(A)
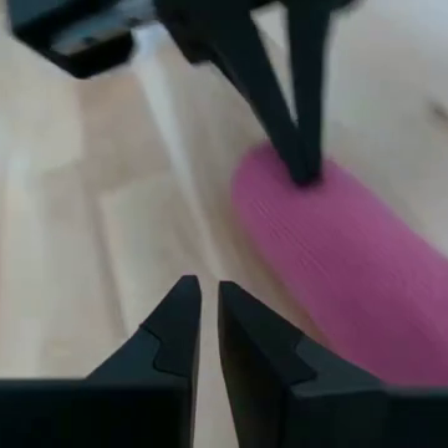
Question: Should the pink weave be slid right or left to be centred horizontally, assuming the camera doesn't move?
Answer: left

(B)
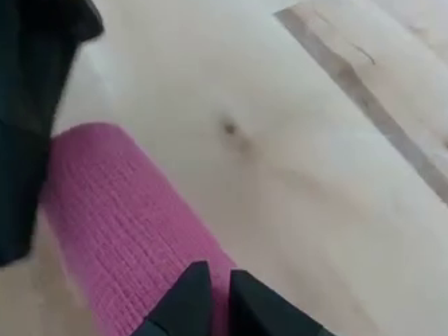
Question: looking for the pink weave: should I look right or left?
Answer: left

